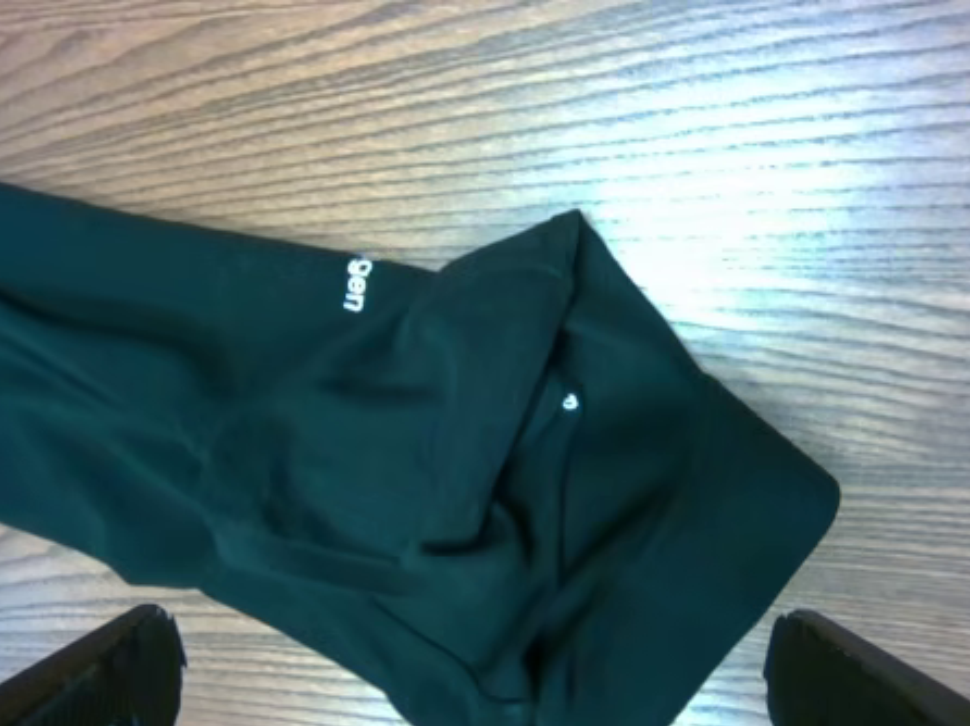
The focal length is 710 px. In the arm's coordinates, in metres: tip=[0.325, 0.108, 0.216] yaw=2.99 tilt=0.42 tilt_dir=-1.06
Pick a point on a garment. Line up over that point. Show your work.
Garment: pixel (431, 457)
Spot straight below the gripper: (607, 426)
Error right in the picture ≈ -0.074 m
Error up in the picture ≈ -0.015 m
Picture right, in the arm's axes = (cos(yaw), sin(yaw)) = (cos(2.99), sin(2.99)) = (-0.989, 0.151)
Picture up, in the arm's axes = (-sin(yaw), cos(yaw)) = (-0.151, -0.989)
Move = error right * picture right + error up * picture up = -0.074 * (-0.989, 0.151) + (-0.015) * (-0.151, -0.989) = (0.075, 0.004) m
Goal = tip + move = (0.325, 0.108) + (0.075, 0.004) = (0.400, 0.112) m
Distance to move = sqrt(0.075^2 + 0.004^2) = 0.075 m
Lined up to begin with (within 0.02 m)? 0.075 >= 0.02, so no
